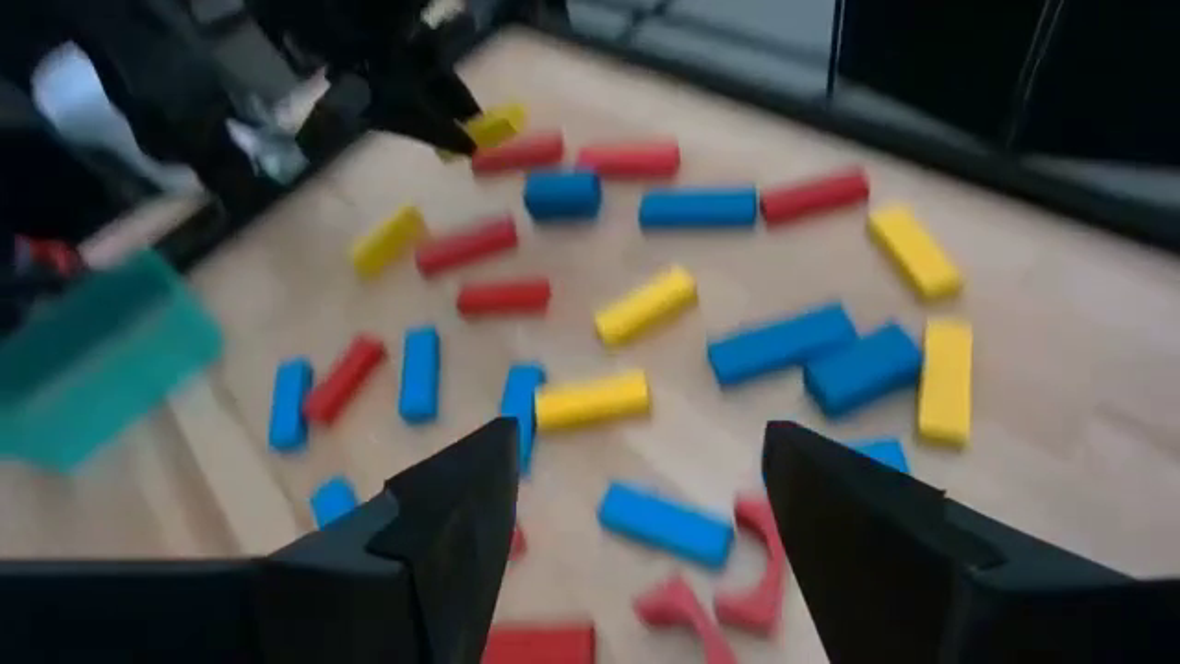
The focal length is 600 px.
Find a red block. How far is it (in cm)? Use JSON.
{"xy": [329, 397], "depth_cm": 45.9}
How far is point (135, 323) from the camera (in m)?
0.588
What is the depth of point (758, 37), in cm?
205.3
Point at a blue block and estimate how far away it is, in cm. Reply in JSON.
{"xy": [640, 515], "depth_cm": 34.5}
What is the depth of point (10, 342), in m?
0.523
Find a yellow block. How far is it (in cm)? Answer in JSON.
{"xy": [657, 301], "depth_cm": 42.8}
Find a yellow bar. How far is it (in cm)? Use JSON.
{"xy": [576, 404], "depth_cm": 39.6}
